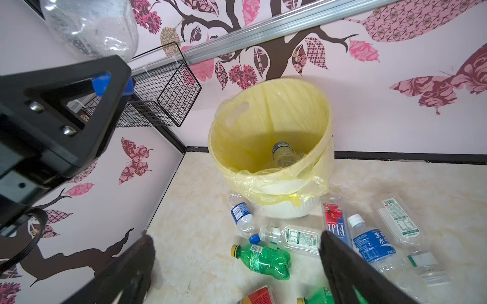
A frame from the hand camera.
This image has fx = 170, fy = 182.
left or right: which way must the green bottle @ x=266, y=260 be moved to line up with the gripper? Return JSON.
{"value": "left"}
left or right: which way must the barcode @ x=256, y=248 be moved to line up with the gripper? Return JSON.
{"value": "left"}
